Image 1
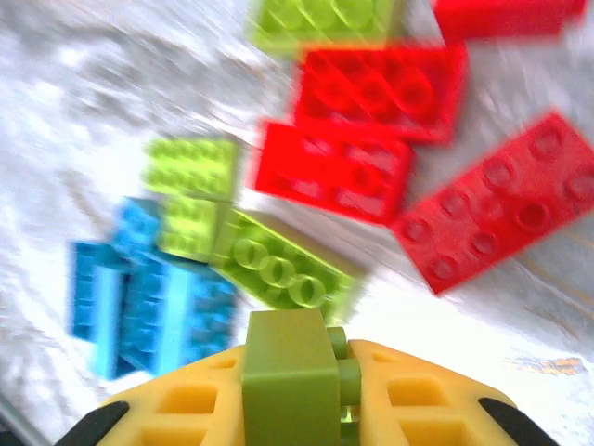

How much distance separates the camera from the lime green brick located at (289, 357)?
Somewhere near 75 millimeters.

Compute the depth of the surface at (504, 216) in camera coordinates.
Somewhere near 116 millimeters.

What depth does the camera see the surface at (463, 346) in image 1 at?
The surface at (463, 346) in image 1 sits about 139 millimeters away.

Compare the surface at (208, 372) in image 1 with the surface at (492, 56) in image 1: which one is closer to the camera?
Looks like the surface at (208, 372) in image 1.

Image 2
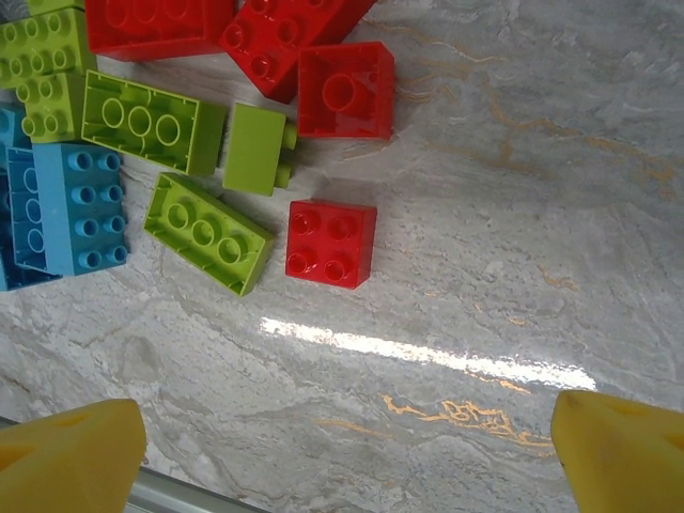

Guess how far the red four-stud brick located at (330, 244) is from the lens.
It's 167 millimeters away.

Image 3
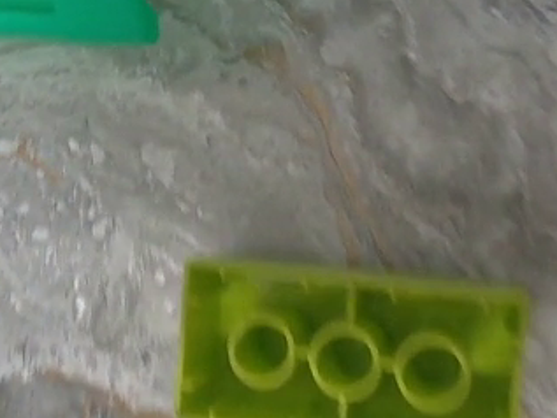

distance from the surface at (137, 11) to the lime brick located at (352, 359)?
The distance is about 75 millimeters.

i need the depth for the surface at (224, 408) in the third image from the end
I'd estimate 61 millimeters.

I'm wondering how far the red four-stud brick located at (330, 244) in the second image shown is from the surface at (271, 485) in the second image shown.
About 145 millimeters apart.

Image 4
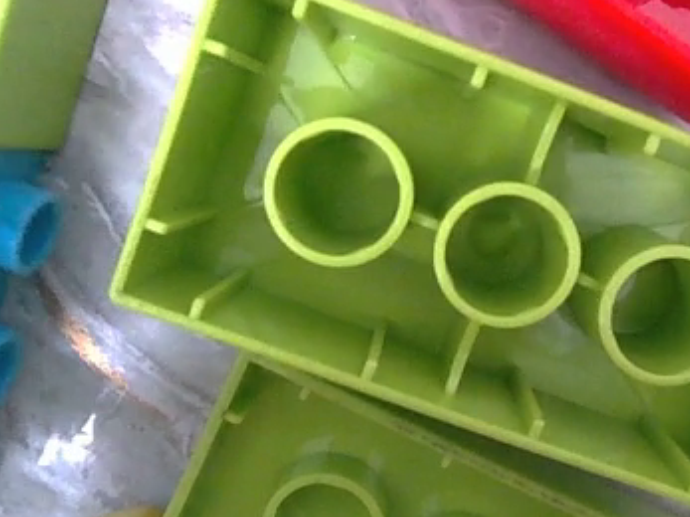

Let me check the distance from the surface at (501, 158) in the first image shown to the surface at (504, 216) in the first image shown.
Roughly 19 millimeters.

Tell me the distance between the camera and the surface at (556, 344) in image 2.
Maybe 161 millimeters.

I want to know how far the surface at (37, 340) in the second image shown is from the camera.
Close to 271 millimeters.

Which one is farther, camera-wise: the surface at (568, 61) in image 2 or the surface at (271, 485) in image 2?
The surface at (271, 485) in image 2 is deeper.

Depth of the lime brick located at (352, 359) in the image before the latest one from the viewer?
131 millimeters.

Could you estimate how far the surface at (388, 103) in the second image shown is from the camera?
About 159 millimeters.

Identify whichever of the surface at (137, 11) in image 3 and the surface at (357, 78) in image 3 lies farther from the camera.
The surface at (357, 78) in image 3 sits farther back.

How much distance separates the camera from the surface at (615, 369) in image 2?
Roughly 155 millimeters from the viewpoint.

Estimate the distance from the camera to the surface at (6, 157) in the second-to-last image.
Maybe 169 millimeters.

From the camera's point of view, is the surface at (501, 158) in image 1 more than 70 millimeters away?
yes

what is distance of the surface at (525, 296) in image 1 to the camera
Somewhere near 129 millimeters.

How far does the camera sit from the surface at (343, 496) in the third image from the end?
Its depth is about 209 millimeters.

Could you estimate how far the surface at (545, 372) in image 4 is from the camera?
Maybe 81 millimeters.

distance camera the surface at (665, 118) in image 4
Its depth is about 85 millimeters.

